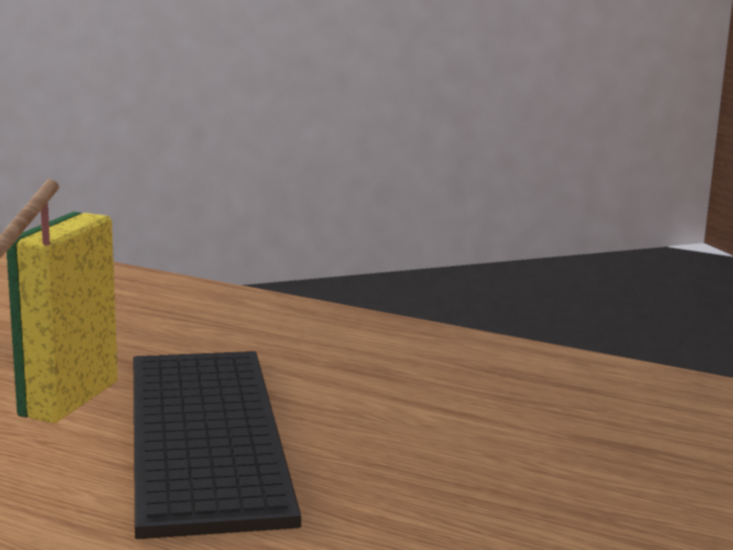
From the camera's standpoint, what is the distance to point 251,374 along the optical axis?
121.3 cm

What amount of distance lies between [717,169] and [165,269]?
2303 millimetres

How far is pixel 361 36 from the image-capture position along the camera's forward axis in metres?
4.246

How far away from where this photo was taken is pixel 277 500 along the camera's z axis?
37.92 inches

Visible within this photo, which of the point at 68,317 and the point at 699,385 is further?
the point at 699,385

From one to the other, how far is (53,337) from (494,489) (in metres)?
0.521

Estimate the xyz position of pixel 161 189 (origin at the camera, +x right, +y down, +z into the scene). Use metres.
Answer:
(-0.706, -0.296, 4.145)

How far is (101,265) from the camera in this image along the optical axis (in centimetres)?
64.2

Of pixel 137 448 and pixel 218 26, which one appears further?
pixel 218 26

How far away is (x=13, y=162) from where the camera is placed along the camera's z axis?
12.918ft

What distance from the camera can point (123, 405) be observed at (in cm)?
117.3

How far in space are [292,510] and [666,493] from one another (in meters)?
0.324

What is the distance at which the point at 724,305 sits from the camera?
4.288 metres

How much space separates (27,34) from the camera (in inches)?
151.06

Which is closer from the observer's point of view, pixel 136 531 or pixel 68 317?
pixel 68 317

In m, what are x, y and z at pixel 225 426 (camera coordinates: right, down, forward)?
(-0.129, 0.139, 1.101)

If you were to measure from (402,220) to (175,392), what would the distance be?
3.386m
